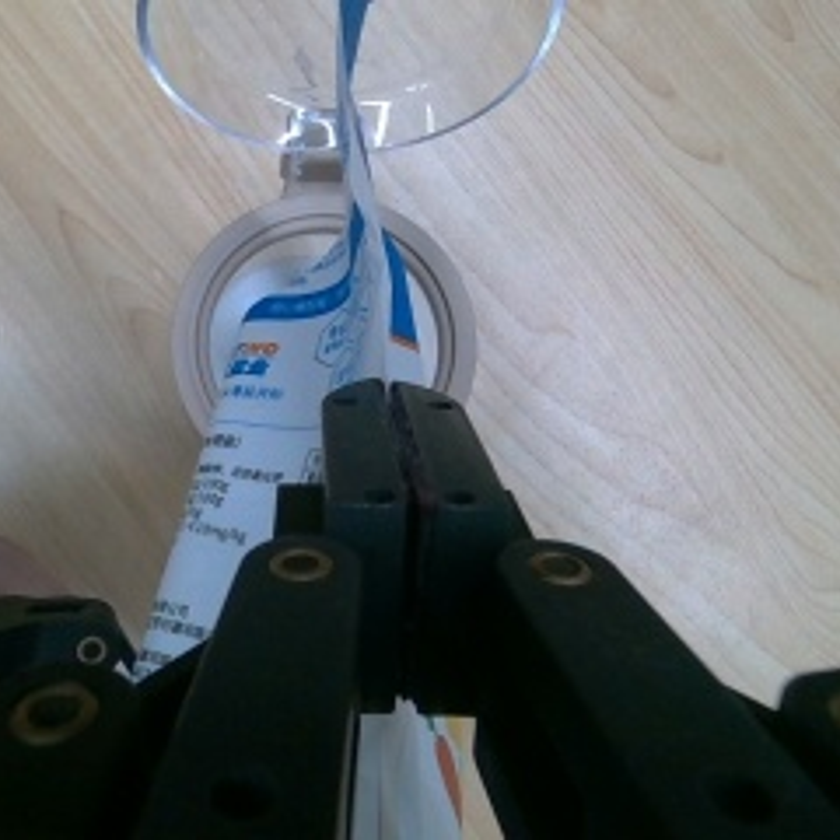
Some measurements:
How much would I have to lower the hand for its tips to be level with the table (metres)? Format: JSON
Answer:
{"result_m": 0.175}
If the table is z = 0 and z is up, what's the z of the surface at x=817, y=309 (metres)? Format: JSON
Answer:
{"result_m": 0.000}
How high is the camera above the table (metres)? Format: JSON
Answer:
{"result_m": 0.287}
